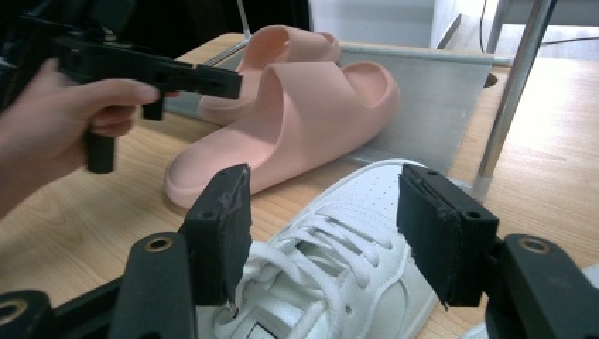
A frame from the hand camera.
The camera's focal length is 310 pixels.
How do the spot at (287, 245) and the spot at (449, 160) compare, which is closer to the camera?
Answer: The spot at (287, 245), by the look of it.
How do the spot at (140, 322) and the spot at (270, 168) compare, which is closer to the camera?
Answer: The spot at (140, 322), by the look of it.
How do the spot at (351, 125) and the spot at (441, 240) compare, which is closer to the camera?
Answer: The spot at (441, 240), by the look of it.
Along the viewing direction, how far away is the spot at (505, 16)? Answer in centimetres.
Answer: Around 139.7 centimeters.
